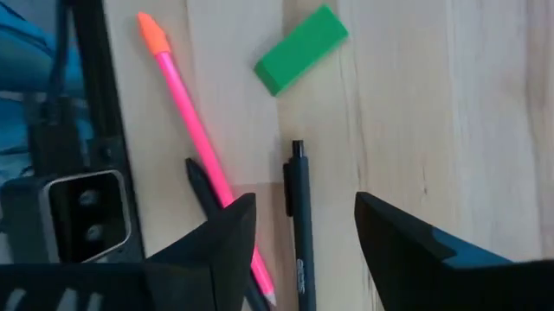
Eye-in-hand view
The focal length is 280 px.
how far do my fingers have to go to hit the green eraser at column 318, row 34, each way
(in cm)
The green eraser at column 318, row 34 is 0.7 centimeters to the right, 6.3 centimeters up and 5.5 centimeters forward.
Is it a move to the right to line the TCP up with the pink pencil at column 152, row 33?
no
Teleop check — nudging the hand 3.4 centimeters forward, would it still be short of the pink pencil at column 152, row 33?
yes
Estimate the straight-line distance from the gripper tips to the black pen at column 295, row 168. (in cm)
I estimate 4.0 centimeters.
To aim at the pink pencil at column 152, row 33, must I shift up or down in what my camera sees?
Shift up, then it points at the pink pencil at column 152, row 33.
